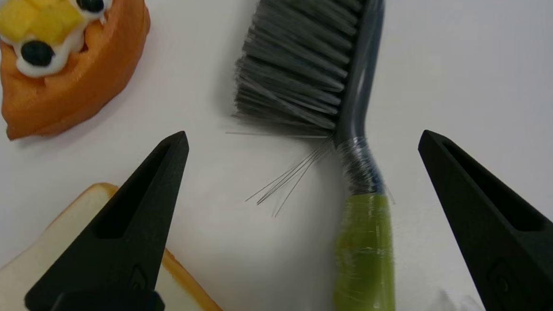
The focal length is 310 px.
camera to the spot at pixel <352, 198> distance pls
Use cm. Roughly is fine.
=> 16 centimetres from the camera.
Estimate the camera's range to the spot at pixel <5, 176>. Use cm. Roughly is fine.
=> 19 centimetres, roughly.
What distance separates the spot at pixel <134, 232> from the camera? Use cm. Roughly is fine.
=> About 8 centimetres.
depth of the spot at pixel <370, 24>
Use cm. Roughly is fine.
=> I'd say 18 centimetres.
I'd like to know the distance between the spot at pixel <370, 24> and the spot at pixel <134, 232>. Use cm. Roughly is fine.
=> It comes to 17 centimetres.
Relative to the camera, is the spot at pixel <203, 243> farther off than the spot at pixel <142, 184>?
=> yep
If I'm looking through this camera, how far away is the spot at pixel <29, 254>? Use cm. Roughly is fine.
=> Estimated at 15 centimetres.
